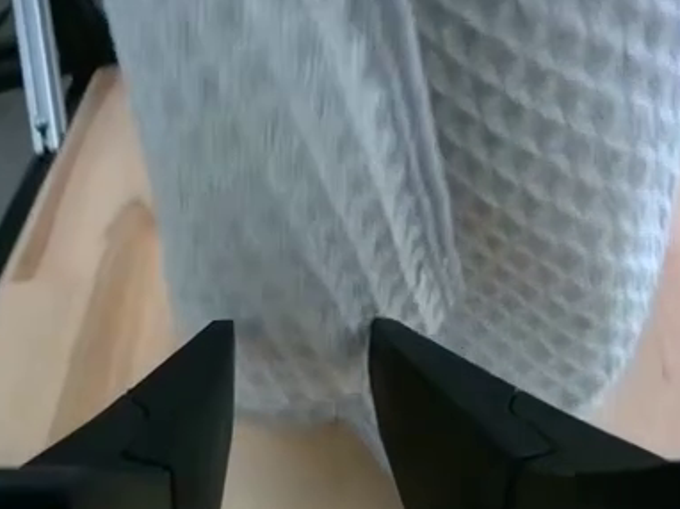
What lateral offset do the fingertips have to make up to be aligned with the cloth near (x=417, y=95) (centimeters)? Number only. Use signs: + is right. +1.8
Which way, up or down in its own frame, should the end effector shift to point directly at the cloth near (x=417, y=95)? up
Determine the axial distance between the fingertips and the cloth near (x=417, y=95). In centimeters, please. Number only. 1.2
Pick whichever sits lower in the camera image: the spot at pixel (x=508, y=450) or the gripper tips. the spot at pixel (x=508, y=450)
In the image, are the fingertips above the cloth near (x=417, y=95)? no
